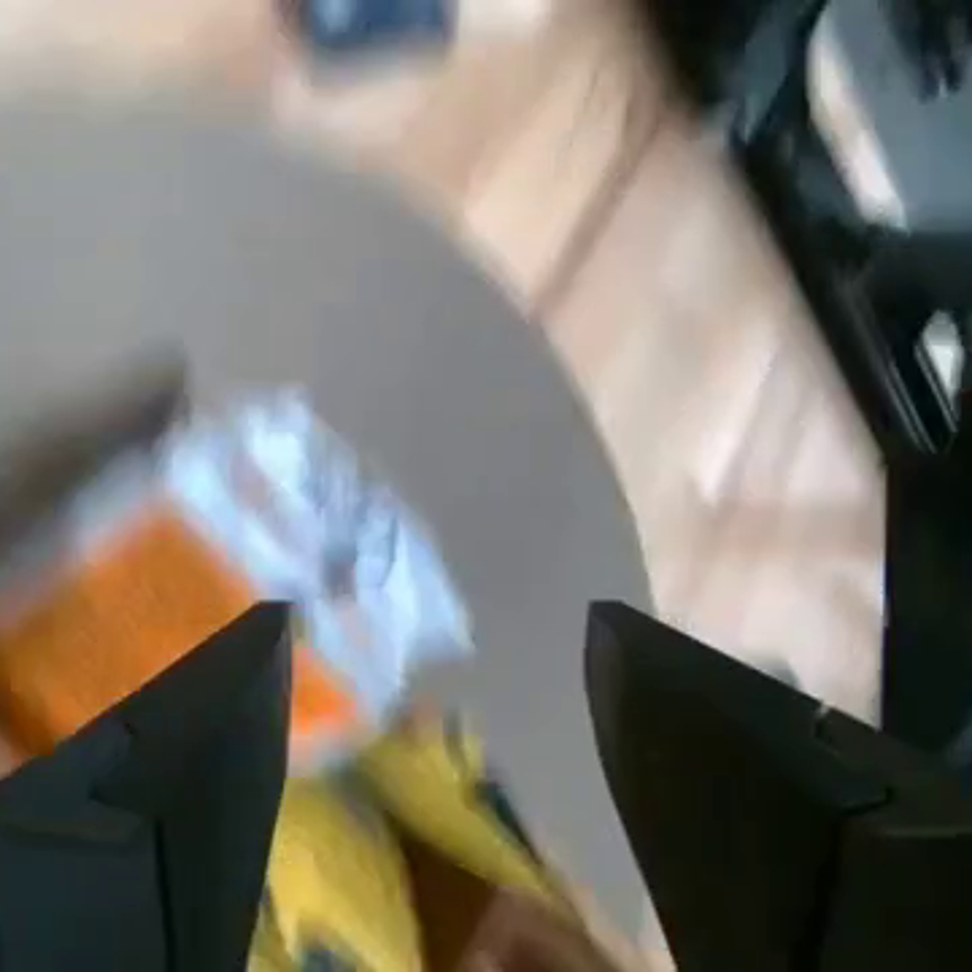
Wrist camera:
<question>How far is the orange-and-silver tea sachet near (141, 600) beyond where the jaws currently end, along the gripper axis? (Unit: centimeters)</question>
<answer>3.8 centimeters</answer>
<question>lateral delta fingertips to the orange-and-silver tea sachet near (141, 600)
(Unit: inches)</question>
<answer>1.9 inches to the left</answer>
